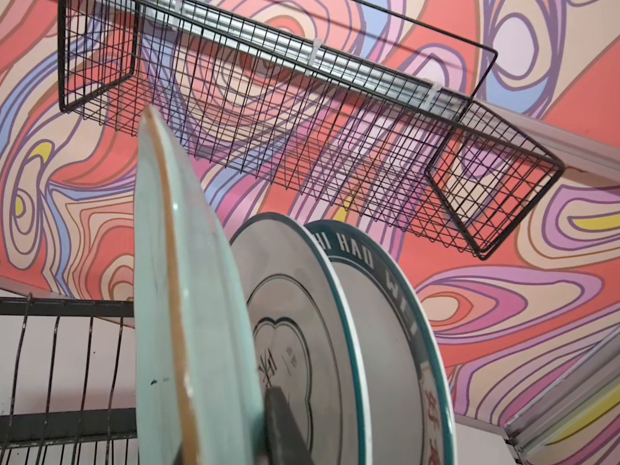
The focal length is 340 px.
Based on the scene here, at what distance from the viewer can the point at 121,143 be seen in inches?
16.74

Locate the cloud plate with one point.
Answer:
(291,310)

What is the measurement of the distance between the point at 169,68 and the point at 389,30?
26.0cm

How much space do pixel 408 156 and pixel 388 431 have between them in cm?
34.5

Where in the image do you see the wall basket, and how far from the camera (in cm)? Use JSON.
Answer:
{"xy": [296, 119], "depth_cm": 43.9}

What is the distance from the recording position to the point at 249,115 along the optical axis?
16.93 inches

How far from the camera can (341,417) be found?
15.5 centimetres

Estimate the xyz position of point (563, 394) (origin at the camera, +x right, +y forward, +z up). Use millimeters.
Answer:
(403, 688, -247)

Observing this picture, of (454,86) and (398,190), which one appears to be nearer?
(454,86)

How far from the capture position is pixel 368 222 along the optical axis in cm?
52.5

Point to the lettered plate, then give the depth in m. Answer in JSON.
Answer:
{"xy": [397, 331], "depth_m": 0.195}

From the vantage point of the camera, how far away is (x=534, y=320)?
2.058ft

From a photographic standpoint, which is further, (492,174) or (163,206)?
(492,174)

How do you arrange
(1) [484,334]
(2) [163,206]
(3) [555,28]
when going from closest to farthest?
(2) [163,206] → (3) [555,28] → (1) [484,334]

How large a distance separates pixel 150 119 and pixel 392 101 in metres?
0.314

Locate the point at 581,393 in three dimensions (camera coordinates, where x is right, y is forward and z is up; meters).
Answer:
(0.415, 0.668, -0.236)

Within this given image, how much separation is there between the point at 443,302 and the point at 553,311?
0.518 ft

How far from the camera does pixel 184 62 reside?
0.386 metres

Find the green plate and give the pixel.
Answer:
(185, 310)

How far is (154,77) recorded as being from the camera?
0.389 meters

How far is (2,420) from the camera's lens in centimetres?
30.6
